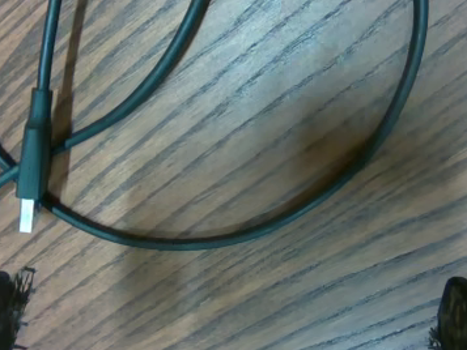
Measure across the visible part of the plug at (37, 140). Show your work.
Actual size ≈ 5.2 cm
Edge pixels: (26, 232), (44, 91)
Apparent size = √((44 − 26)² + (232 − 91)²) = 142 px
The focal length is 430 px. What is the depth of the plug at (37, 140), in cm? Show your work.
Distance from the camera = focal length × actual size ÷ apparent size = 430 × 5.2 ÷ 142 = 15.7 cm
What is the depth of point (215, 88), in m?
0.144
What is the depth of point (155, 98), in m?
0.148
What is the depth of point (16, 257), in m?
0.164
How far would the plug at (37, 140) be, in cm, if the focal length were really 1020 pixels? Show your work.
Distance from the camera = focal length × actual size ÷ apparent size = 1020 × 5.2 ÷ 142 = 37.4 cm
